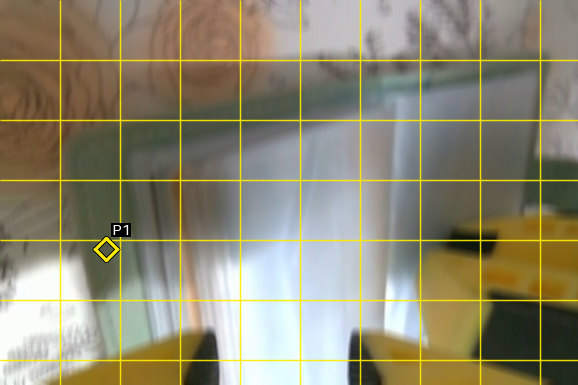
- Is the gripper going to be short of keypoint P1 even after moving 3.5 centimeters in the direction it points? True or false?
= False.
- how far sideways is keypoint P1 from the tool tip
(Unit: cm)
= left by 4.0
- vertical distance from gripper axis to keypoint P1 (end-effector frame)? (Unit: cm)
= up by 0.8
